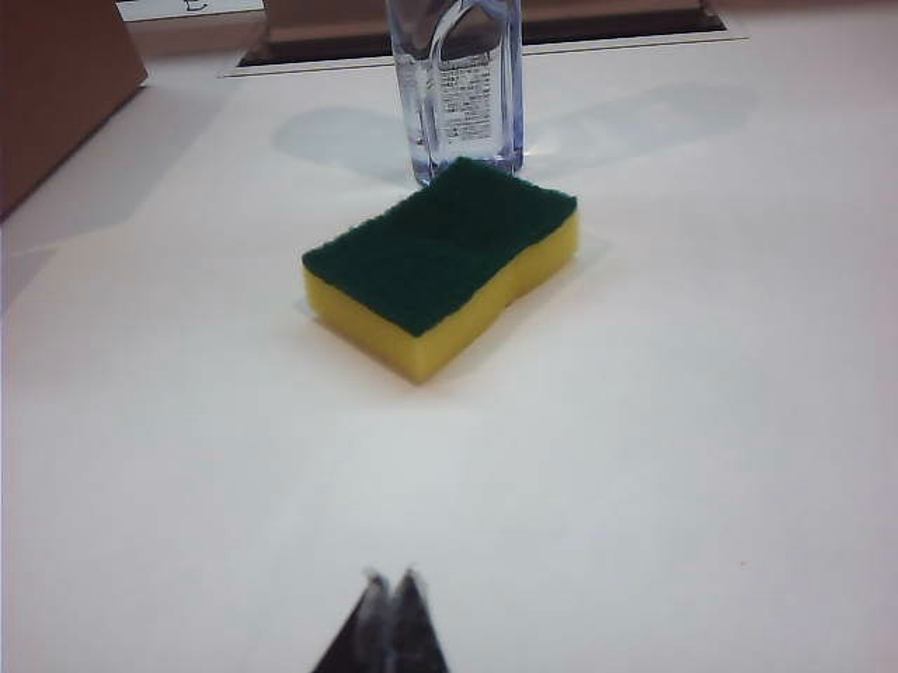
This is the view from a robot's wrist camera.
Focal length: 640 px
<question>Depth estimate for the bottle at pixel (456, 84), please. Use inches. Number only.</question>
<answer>11.9</answer>
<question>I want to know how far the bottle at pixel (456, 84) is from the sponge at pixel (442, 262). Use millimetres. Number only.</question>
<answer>101</answer>
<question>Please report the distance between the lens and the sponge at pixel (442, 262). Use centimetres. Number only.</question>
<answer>25.7</answer>
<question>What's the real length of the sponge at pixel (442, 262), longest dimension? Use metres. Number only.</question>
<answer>0.108</answer>
